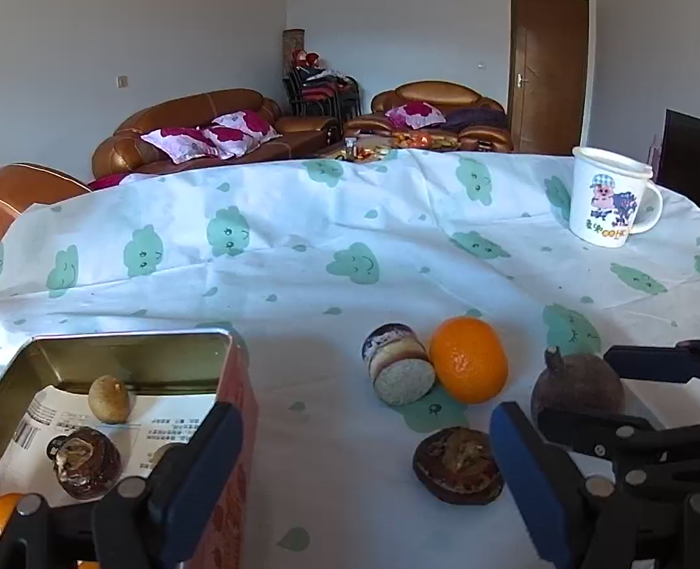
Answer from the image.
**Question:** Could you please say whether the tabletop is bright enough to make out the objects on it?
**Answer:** Yes, it is bright enough

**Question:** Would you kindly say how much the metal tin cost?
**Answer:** Sorry, the photo can't tell

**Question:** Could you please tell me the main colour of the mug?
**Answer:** White

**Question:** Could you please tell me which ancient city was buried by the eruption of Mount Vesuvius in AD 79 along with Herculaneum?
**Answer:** Pompeii was buried by that eruption along with Herculaneum.

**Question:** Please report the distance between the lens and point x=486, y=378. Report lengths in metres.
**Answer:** 0.181 metres

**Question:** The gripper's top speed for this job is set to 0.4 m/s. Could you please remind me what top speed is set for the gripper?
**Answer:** The gripper's top speed is set to 0.4 m/s.

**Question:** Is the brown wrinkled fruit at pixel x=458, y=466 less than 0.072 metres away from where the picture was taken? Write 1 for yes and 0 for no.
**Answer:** 0

